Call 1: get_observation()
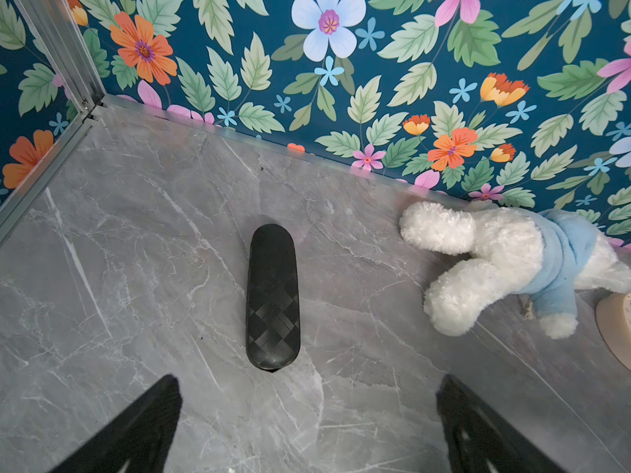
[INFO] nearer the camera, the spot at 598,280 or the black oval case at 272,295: The black oval case at 272,295.
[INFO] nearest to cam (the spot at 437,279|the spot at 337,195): The spot at 437,279.
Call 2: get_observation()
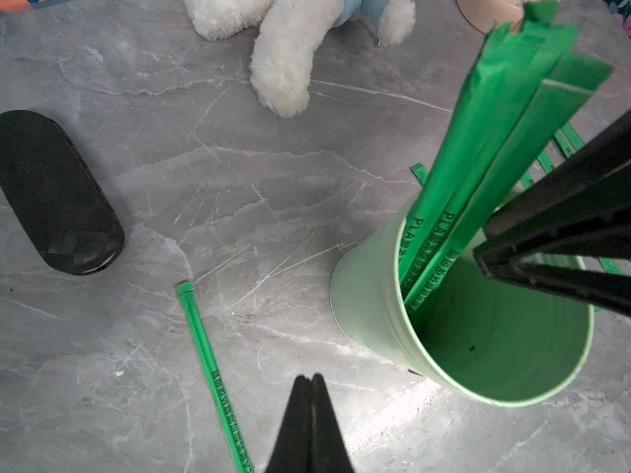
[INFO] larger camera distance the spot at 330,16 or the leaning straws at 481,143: The spot at 330,16.
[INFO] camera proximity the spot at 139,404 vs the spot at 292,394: The spot at 292,394.
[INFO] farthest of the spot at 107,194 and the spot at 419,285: The spot at 107,194.
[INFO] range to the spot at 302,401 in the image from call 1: 29.3 centimeters.
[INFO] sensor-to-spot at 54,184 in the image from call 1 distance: 33.6 centimeters.
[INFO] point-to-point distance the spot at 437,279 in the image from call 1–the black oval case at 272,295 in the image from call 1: 23.0 centimeters.
